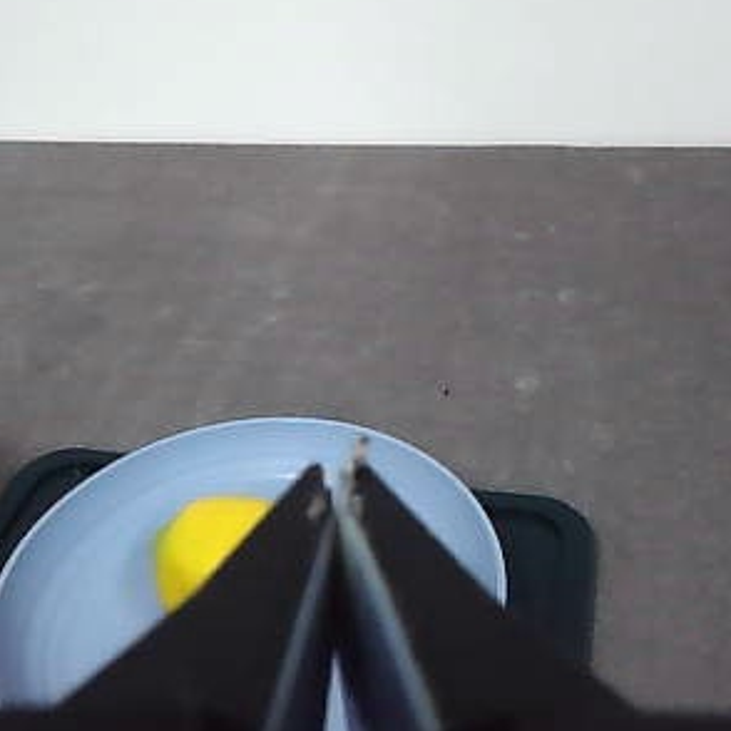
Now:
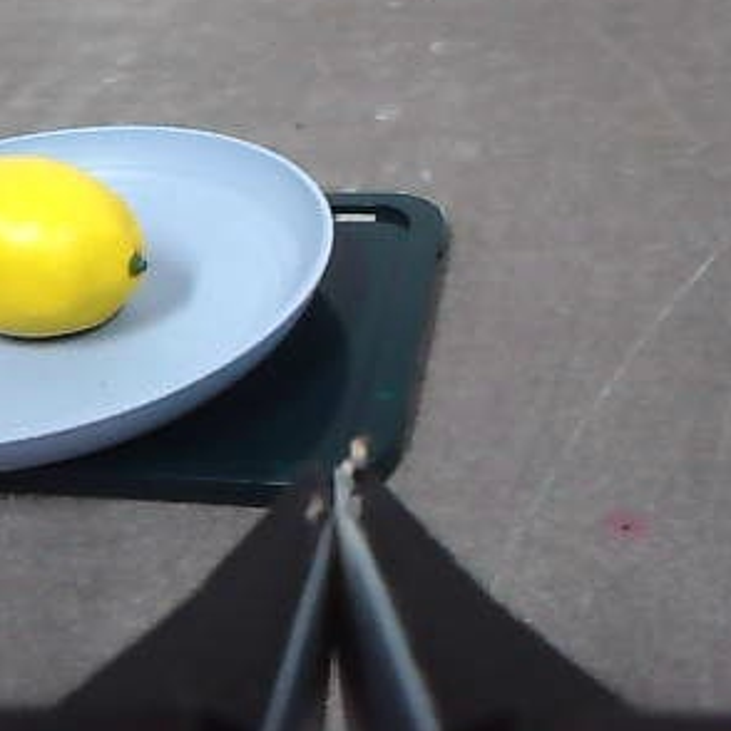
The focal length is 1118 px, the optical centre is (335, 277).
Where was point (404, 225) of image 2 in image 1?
[554, 533]
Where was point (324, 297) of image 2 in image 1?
hidden
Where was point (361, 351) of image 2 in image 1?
hidden
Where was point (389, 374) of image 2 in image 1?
hidden
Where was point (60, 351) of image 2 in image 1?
hidden
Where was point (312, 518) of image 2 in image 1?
on the gripper
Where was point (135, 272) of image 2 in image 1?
hidden
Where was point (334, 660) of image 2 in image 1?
on the gripper
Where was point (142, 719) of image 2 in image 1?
on the gripper
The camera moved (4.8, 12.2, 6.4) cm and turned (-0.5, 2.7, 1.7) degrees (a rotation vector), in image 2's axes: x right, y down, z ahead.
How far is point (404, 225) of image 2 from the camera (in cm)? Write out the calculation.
Same point in image 1: (554, 533)
Lens distortion: small
With the camera's turn undone = (554, 533) rotated by (0.5, -2.7, -1.7) degrees = (507, 515)
Shift in y = 515 - 225 = 290 px
Pixels from centre = 515 - 277 = 238 px
Depth = (focal length × move down - pixels from centre × move ahead) / shift = (1118 × 12.2 - 238 × 6.4) / 290 = (13639.6 - 1523.2) / 290 = 12116.4 / 290 = 41.8 cm
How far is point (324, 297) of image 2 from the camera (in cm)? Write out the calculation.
Same point in image 1: hidden, so can't triangulate
Depth ≈ 38.3 cm
